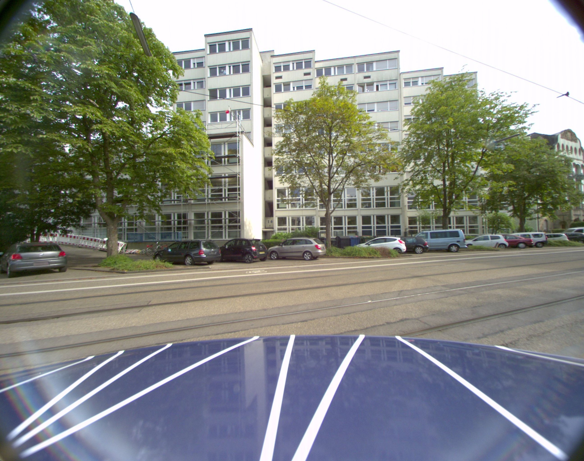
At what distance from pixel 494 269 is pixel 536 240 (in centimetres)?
1967

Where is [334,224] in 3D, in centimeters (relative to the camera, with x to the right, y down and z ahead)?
(654, -136, 3234)

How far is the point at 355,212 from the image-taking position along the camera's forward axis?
2713cm

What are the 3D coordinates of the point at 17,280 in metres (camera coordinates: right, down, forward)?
(-11.95, 2.07, 8.88)

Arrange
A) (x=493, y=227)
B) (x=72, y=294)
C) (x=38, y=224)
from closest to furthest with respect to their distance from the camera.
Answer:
(x=72, y=294)
(x=38, y=224)
(x=493, y=227)

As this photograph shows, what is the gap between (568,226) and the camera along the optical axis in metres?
35.2

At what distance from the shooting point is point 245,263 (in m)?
12.3

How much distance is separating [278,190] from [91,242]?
67.0 feet

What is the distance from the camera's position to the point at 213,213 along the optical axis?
22.1 meters

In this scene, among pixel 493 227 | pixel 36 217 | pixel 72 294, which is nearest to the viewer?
pixel 72 294

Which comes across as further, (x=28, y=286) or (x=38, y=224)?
(x=38, y=224)

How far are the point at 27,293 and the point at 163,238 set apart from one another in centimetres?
1444

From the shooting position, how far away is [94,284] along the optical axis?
8059 millimetres

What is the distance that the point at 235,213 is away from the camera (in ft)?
73.3

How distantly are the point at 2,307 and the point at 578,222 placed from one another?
64.6 m

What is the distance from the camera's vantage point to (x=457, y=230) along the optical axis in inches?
1347

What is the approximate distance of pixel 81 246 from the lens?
19.2 metres

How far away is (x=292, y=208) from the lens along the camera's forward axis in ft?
86.1

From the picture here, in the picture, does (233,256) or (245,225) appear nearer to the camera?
(233,256)

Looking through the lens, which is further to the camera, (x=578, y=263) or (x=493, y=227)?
(x=493, y=227)

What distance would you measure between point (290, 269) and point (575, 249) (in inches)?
1282

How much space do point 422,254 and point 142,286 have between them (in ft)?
59.5

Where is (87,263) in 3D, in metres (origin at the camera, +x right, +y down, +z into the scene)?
(-14.36, 2.11, 14.31)
